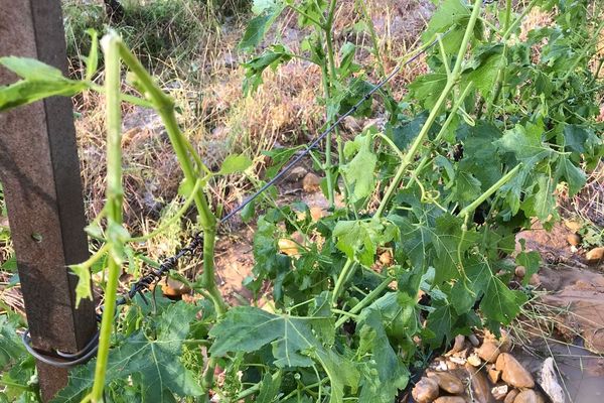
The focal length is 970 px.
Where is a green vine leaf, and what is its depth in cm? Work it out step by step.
Location: (359, 166)
Opposite edges: (359, 199), (361, 135)
Apparent span = √((361 − 359)² + (199 − 135)²) = 64 px
Actual span ≈ 10.0 cm
Depth = focal length × actual span / apparent span = 970 × 10.0 / 64 = 151.6 cm
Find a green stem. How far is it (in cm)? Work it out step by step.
Location: (186, 168)
Opposite edges: (122, 43), (224, 311)
Apparent span = √((224 − 122)² + (311 − 43)²) = 287 px
Actual span ≈ 32.2 cm
Depth = focal length × actual span / apparent span = 970 × 32.2 / 287 = 108.8 cm
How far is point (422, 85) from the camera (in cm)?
176.1
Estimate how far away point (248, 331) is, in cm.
137.7
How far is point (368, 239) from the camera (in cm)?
146.1
